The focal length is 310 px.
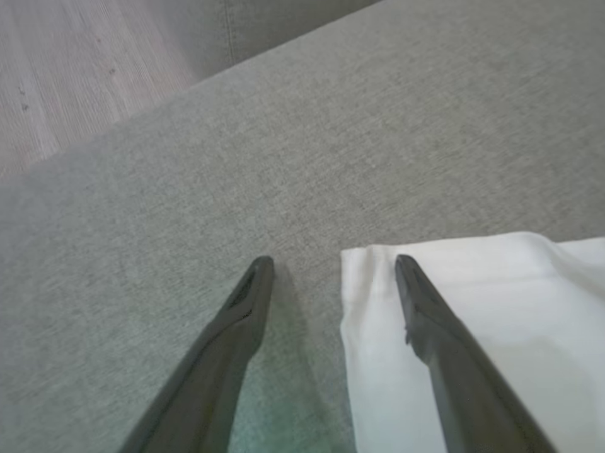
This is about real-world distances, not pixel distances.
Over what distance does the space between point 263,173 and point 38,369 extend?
0.342 feet

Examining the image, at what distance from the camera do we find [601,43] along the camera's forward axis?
0.124 metres

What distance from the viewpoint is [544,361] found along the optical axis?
8.8 centimetres

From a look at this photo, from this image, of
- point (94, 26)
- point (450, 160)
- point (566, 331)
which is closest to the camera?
point (566, 331)

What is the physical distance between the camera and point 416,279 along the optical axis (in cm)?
8.6

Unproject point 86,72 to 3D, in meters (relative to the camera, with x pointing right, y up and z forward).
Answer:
(-0.383, 0.273, 0.578)

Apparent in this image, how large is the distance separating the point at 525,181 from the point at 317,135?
8.3 centimetres

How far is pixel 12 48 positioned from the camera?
0.590 metres

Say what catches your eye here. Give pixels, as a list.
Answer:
- white sleeve (528, 302)

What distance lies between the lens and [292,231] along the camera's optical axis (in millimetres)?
112

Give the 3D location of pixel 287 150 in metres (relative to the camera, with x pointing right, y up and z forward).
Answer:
(-0.006, 0.030, 0.124)

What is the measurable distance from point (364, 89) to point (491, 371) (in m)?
0.115

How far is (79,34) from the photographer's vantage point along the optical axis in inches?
23.31

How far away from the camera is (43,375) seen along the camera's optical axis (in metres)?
0.107

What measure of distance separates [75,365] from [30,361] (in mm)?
18

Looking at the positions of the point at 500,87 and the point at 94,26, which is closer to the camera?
the point at 500,87

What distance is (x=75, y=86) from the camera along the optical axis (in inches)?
22.56
